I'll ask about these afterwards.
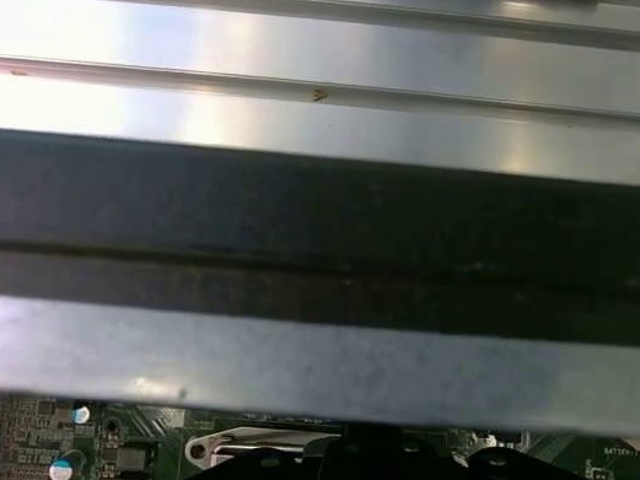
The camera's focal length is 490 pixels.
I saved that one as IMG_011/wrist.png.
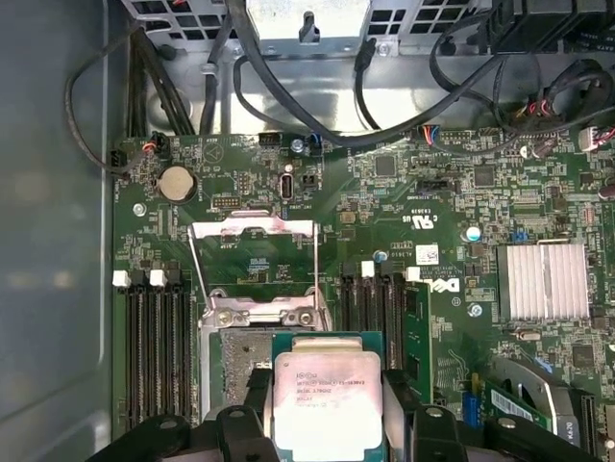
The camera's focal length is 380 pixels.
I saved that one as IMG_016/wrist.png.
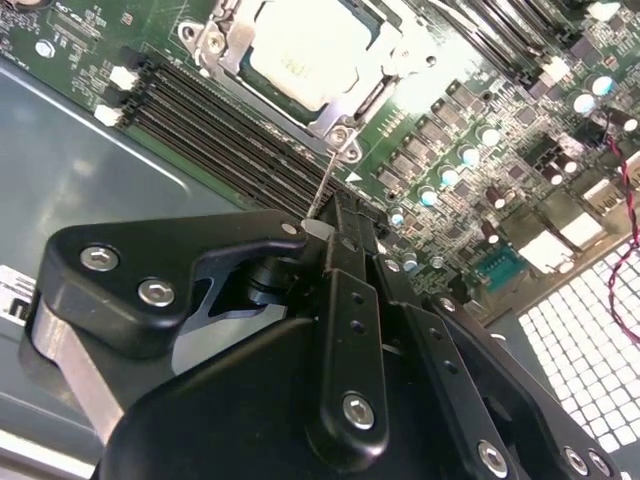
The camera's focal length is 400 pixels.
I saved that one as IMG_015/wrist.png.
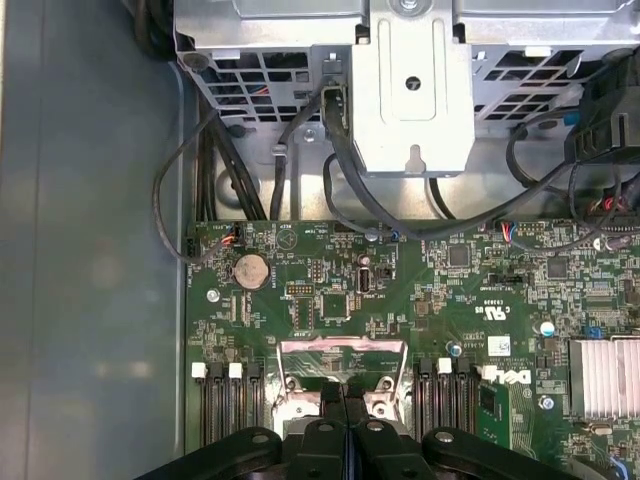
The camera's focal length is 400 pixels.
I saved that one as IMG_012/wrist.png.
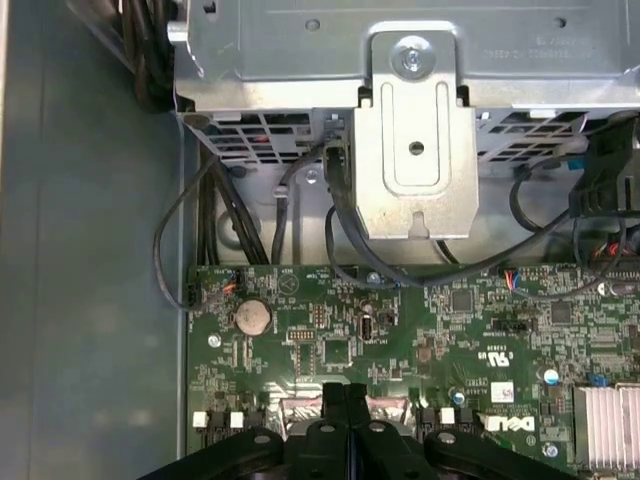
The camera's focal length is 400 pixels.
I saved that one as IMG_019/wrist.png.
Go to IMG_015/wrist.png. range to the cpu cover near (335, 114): 0.19 metres
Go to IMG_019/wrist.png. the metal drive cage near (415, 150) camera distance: 0.16 metres
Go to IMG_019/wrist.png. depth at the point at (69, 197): 0.13 metres
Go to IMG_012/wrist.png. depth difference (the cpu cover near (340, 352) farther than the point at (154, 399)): 0.03 metres
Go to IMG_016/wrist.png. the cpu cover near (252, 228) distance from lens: 0.22 metres
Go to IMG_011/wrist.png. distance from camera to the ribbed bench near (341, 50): 0.22 metres
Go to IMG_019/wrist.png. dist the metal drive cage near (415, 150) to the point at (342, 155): 0.03 metres
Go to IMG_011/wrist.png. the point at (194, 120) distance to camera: 0.22 metres
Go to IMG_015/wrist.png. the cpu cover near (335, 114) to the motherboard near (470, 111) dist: 0.06 metres
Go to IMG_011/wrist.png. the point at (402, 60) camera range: 0.22 metres
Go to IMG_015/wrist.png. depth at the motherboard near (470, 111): 0.19 metres
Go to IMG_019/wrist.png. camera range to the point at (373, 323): 0.23 metres
